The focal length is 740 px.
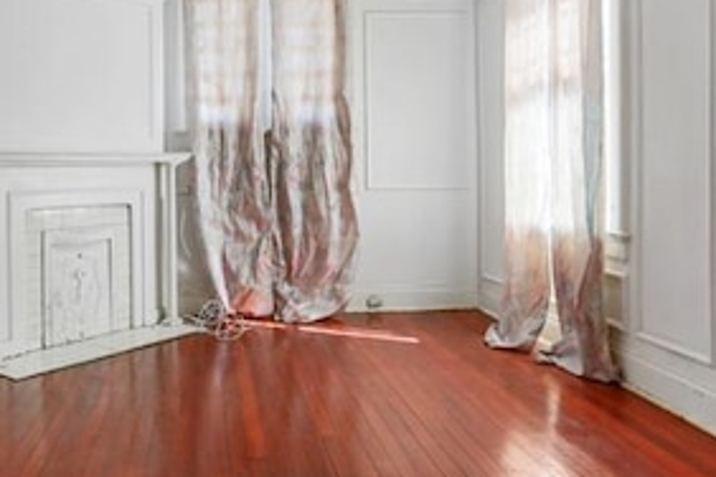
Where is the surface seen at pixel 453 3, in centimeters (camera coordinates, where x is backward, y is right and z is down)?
(-585, 71, -186)

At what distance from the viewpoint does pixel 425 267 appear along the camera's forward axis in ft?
19.8

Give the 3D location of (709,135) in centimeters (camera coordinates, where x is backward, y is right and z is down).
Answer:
(-347, 147, -47)

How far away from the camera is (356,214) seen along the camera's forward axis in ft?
18.8

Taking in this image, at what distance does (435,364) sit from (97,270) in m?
2.23

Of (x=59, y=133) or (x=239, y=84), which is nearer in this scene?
(x=59, y=133)

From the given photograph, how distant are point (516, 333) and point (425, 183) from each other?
1502 millimetres

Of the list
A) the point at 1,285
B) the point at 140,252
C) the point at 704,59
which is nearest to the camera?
the point at 704,59

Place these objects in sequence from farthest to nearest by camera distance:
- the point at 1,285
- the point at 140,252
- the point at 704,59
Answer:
the point at 140,252 → the point at 1,285 → the point at 704,59

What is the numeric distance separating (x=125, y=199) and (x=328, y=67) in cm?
186

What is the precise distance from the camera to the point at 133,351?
4518 mm

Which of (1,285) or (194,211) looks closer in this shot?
(1,285)

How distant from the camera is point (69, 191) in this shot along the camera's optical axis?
4.47 meters

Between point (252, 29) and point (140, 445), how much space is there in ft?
11.1

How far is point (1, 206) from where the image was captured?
13.2 feet

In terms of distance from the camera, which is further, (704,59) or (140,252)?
(140,252)

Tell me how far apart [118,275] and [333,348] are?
5.04 ft

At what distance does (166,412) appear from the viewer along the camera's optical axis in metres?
3.47

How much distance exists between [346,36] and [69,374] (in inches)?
126

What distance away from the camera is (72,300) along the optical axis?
456 centimetres

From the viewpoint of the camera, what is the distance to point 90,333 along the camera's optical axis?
15.4 feet

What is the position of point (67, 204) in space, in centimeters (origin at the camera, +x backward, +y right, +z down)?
(-446, -187, -21)

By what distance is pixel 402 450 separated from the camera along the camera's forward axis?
3202mm
